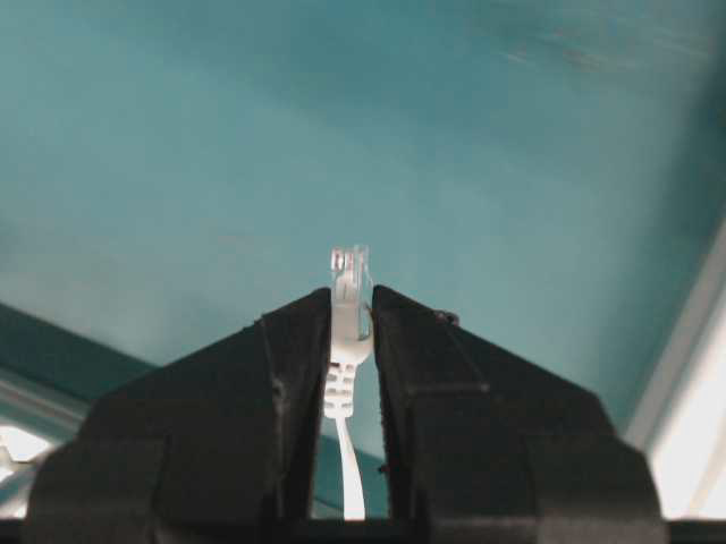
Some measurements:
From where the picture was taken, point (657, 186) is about 21.2cm away.
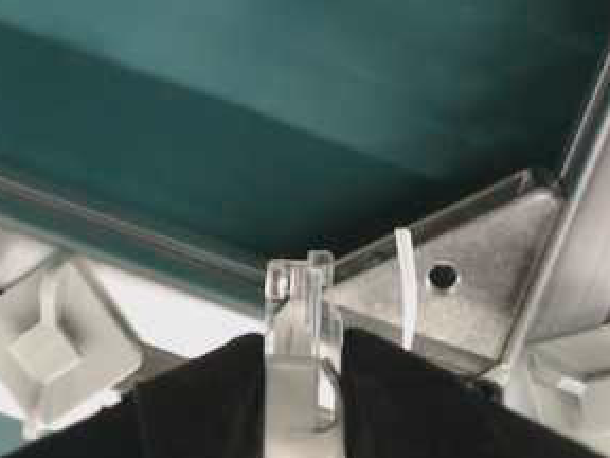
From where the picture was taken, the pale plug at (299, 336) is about 15.9cm away.
